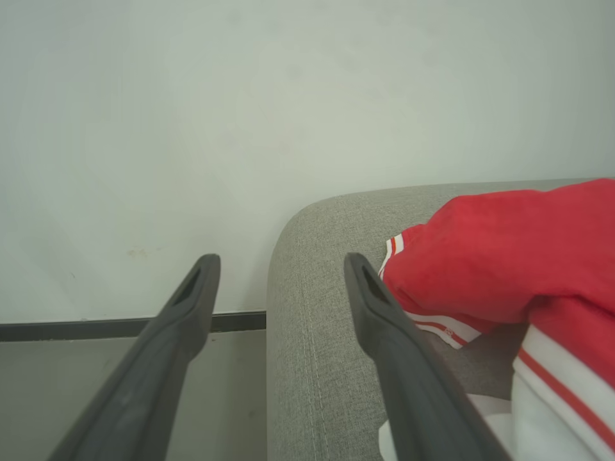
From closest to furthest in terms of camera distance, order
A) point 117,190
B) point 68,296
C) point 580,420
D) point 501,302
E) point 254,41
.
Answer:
1. point 580,420
2. point 501,302
3. point 254,41
4. point 117,190
5. point 68,296

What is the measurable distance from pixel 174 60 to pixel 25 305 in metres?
0.566

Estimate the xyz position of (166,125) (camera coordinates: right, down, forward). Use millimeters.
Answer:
(-188, -140, 417)

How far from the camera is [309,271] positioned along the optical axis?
293 mm

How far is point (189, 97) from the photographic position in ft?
1.314

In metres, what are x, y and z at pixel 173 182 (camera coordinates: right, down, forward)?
(-0.199, -0.071, 0.459)

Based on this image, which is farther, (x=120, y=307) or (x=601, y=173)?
(x=120, y=307)

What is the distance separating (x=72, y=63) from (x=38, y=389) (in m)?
0.570

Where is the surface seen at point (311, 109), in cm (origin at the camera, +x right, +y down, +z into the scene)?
(0.4, -15.7, 41.8)

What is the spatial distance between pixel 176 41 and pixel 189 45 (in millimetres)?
15

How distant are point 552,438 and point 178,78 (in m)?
0.455

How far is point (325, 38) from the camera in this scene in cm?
37.7

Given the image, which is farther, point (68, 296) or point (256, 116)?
point (68, 296)

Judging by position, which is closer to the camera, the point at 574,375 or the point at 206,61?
the point at 574,375

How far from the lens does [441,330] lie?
0.639 ft

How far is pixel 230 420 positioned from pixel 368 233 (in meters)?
0.411

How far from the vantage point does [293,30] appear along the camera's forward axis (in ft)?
1.218

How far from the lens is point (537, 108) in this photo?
16.91 inches

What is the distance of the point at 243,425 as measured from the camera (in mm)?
484

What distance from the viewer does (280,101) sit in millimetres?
411

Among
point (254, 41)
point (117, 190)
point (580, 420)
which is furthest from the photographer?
point (117, 190)

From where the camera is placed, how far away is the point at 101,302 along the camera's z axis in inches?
22.73

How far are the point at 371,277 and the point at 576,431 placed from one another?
73mm
